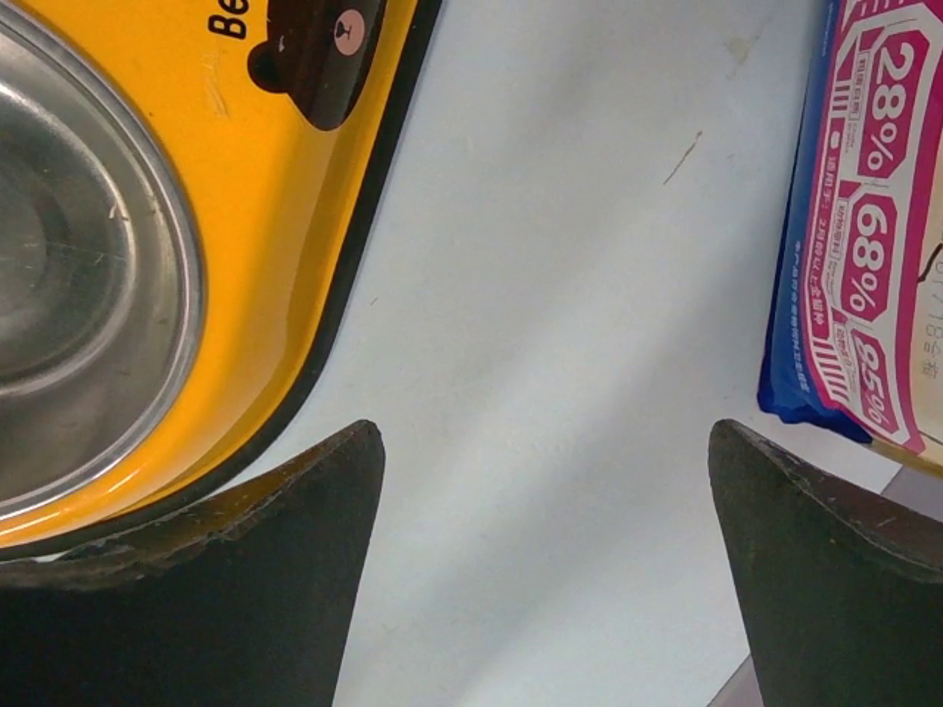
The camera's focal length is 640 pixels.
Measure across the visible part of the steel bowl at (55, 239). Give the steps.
Physical span ~ 11.7 cm
Edges: (58, 40), (58, 497)
Span in pixels = 497 - 40 = 457 px
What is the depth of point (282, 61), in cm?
15.7
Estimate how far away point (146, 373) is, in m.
0.179
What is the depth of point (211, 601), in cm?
7.5
